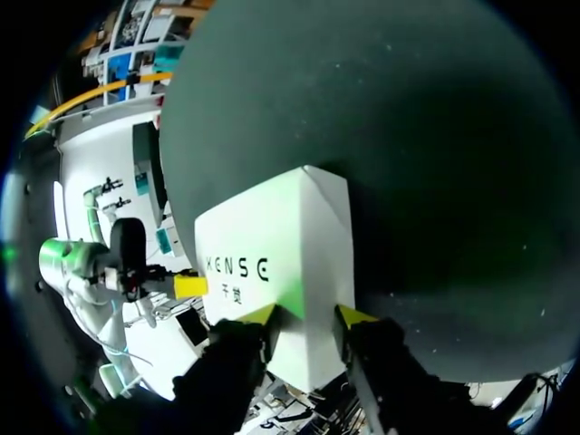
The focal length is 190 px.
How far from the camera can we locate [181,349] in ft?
7.546

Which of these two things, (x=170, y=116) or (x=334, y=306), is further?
(x=170, y=116)

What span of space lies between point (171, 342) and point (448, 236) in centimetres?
362.5

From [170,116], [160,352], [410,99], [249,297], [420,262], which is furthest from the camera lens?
[160,352]

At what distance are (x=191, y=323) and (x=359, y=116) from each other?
2.034m

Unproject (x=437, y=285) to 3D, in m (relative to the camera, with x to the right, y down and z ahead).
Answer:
(0.090, 0.036, 0.101)

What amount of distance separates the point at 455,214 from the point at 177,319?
6.700 feet

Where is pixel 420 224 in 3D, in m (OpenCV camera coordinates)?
(0.070, -0.005, 0.099)

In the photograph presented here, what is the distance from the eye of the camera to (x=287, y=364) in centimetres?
10.7

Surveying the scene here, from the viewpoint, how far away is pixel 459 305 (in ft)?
0.299

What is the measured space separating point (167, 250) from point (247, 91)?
278.9 centimetres

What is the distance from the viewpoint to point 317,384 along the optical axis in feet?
0.325

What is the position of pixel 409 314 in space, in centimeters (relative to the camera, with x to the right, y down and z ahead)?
(8.2, 6.3, 12.1)

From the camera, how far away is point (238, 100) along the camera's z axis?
166mm

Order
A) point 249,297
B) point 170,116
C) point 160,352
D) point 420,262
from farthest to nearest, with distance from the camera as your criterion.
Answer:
1. point 160,352
2. point 170,116
3. point 249,297
4. point 420,262

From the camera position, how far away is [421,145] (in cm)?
8.3

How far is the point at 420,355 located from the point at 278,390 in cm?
327.9

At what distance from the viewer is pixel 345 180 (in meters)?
0.118

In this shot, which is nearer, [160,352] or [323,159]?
[323,159]

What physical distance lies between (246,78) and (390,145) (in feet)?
0.557

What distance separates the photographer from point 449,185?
0.080 meters

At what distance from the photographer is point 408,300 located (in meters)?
0.119

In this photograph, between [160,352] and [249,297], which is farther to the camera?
[160,352]
